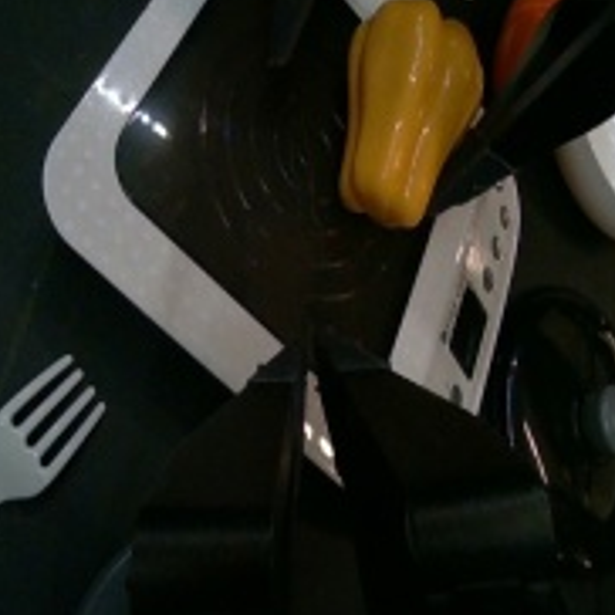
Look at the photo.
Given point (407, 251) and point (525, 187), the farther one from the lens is point (525, 187).
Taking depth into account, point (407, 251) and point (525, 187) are 11 cm apart.
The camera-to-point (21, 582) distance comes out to 17 cm.
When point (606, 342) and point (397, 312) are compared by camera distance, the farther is point (606, 342).
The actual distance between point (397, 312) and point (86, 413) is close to 12 cm.
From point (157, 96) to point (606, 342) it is 25 cm.
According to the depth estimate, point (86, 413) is 18 cm from the camera.
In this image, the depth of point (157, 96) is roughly 18 cm.
